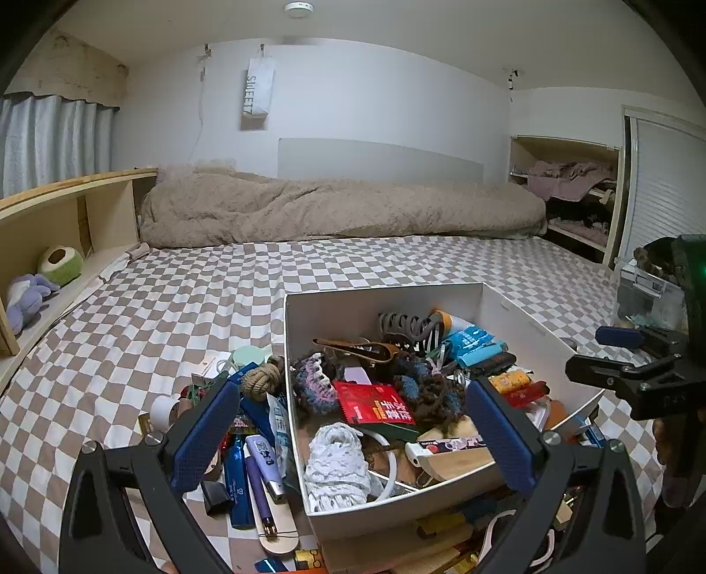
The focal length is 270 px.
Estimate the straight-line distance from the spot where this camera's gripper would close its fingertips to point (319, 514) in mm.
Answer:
80

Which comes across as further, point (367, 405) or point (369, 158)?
point (369, 158)

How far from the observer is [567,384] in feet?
0.779

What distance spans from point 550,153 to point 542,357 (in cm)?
171.9

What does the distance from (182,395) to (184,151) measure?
1.197 m

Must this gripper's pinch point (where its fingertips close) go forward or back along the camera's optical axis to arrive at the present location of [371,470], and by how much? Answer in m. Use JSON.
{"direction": "forward", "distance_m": 0.060}

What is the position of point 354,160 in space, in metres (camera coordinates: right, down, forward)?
(0.023, -0.685, 1.183)

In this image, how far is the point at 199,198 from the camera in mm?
820

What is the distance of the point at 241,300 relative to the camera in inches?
21.45

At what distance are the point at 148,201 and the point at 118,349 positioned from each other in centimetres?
74.4

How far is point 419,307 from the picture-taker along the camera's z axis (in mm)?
387

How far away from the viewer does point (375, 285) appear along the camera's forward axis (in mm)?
642

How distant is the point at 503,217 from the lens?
108.8cm

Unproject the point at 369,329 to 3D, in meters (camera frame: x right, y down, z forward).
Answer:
(0.027, 0.037, 0.379)

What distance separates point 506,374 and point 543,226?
4.574 ft

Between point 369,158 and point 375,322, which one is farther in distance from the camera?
point 369,158

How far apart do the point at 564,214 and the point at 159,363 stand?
1.845 metres

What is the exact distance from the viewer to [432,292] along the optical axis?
382 mm

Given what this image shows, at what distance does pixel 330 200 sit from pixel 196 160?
0.669 metres

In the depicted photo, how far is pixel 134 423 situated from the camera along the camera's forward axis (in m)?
0.229

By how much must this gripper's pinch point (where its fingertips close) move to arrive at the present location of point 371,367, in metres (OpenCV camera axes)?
(0.025, 0.038, 0.170)

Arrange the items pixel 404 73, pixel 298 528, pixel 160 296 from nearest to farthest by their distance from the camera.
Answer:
pixel 298 528 < pixel 160 296 < pixel 404 73

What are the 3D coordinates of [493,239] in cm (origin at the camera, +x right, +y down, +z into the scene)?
(67.9, -30.2, 112.9)

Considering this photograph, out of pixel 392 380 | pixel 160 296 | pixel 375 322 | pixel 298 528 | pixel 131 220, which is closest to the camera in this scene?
pixel 298 528

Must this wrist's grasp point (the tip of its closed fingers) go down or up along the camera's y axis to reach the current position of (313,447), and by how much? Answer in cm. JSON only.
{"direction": "down", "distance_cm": 7.6}

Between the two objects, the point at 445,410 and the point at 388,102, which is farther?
the point at 388,102

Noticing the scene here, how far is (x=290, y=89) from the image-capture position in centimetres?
94.1
